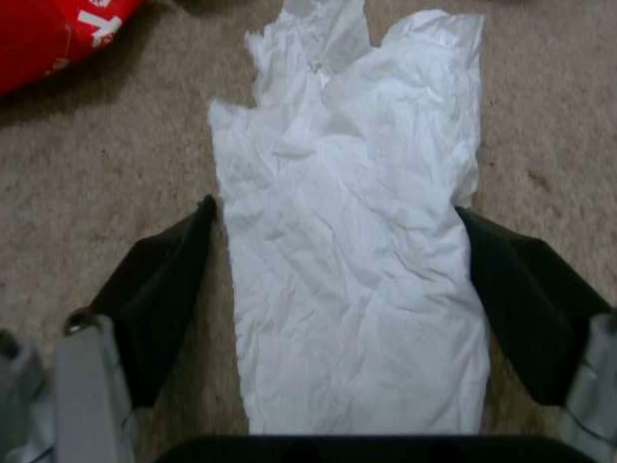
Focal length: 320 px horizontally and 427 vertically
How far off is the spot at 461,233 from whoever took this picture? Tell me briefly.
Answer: It's about 0.112 m away.
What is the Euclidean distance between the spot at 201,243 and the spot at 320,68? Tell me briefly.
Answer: Close to 0.074 m.
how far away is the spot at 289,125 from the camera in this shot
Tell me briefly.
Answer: I'd estimate 0.128 m.
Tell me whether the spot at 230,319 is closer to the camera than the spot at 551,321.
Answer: no
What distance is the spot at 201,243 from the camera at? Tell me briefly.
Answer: 0.119 m, roughly.
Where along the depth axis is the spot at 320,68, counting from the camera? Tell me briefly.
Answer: 0.137 m from the camera.
